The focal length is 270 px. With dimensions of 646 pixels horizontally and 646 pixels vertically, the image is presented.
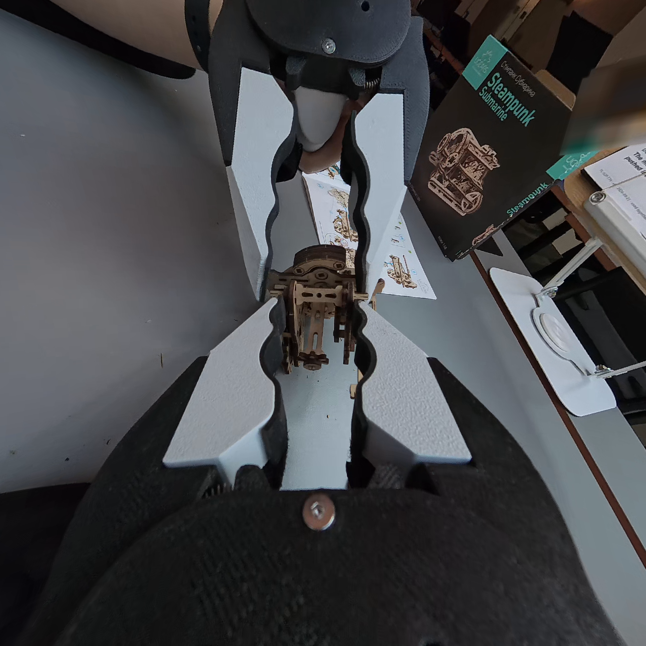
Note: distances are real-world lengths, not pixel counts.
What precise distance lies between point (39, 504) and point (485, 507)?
144 millimetres

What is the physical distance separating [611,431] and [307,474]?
433 millimetres

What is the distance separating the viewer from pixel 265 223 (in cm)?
13.0

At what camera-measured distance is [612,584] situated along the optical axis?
226mm

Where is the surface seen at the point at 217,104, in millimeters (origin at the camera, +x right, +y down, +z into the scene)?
(-46, -96, 119)

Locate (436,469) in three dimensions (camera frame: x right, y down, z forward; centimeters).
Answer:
(2.5, 3.3, 6.1)

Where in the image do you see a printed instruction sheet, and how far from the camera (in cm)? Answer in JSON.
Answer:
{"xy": [402, 265], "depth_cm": 31.3}

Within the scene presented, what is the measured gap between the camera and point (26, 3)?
22.1 centimetres

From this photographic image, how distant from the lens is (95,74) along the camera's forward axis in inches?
9.20

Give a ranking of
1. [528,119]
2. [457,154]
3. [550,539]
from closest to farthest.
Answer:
[550,539] < [528,119] < [457,154]

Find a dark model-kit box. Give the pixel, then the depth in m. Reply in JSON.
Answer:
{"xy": [489, 157], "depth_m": 0.318}

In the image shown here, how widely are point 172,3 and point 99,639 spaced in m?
0.316

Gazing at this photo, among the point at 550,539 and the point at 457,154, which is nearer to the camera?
the point at 550,539

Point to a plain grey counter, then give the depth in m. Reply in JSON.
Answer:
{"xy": [105, 244], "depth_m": 0.169}

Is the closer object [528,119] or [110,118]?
[110,118]

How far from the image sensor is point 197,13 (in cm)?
18.6

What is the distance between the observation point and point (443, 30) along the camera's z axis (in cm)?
195.2

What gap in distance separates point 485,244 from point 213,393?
1.699ft

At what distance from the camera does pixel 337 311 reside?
0.150 metres

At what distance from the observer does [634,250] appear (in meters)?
0.269
